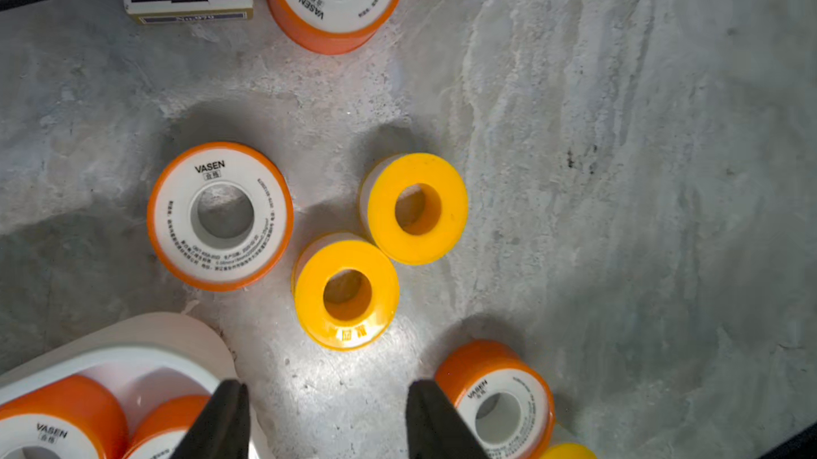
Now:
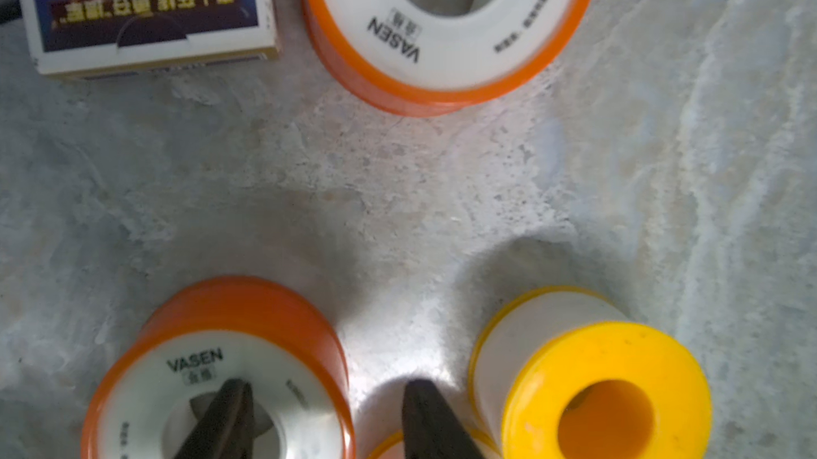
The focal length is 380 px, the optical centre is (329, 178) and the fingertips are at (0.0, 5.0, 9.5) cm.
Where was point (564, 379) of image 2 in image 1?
[396, 182]
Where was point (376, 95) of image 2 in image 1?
[304, 37]
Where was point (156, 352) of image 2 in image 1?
[188, 161]
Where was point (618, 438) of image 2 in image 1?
[426, 218]
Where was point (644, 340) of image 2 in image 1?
[434, 162]
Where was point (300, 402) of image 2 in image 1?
[265, 191]
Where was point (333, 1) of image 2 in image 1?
out of view
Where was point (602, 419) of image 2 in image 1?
[417, 209]
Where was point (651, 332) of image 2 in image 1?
[437, 158]
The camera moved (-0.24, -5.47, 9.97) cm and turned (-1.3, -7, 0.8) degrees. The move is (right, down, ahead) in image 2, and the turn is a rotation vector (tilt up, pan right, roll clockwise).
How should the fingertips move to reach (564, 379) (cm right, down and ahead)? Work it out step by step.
Match in image 1: (396, 182)
Lens distortion: small
Without the rotation = (396, 182) rotated by (1.3, 7, -0.8) degrees = (445, 172)
Shift in y = 172 − 379 = -207 px
Pixels from centre = 172 − 178 = -6 px
Depth = (focal length × move down − pixels from centre × move ahead) ÷ shift = (380 × (-5.47) − (-6) × 9.97) ÷ (-207) = (-2078.6 − (-59.82)) ÷ (-207) = -2018.78 ÷ (-207) = 9.8 cm
Right of the camera ≈ 6.1 cm
Down from the camera ≈ 4.9 cm
From the fingertips = (right, down, depth) − fingertips = (6.1, 4.9, 9.8) − (0.0, 5.0, 9.5) = (6.1, -0.1, 0.3) cm
Is that point where the fingertips would close? no
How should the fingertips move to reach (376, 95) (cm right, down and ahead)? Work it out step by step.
Match in image 1: (304, 37)
Lens distortion: small, but non-square pixels can throw off triangulation
Estimated depth ≈ 10.3 cm
Right of the camera ≈ 1.3 cm
Down from the camera ≈ -2.1 cm
From the fingertips = (right, down, depth) − fingertips = (1.3, -2.1, 10.3) − (0.0, 5.0, 9.5) = (1.3, -7.1, 0.8) cm
Is that point where the fingertips would close? no
